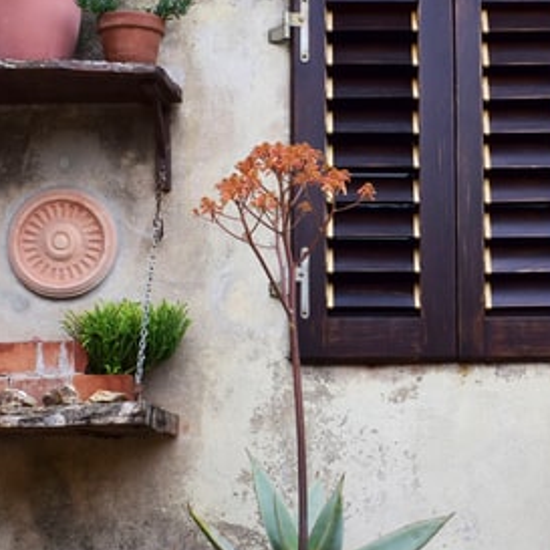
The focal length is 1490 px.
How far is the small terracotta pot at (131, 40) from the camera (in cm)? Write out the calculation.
Endpoints: (97, 32), (165, 32)
Actual size ≈ 23.6 cm
Apparent size = 165 − 97 = 68 px
Depth = focal length × actual size / apparent size = 1490 × 23.6 / 68 = 517.1 cm
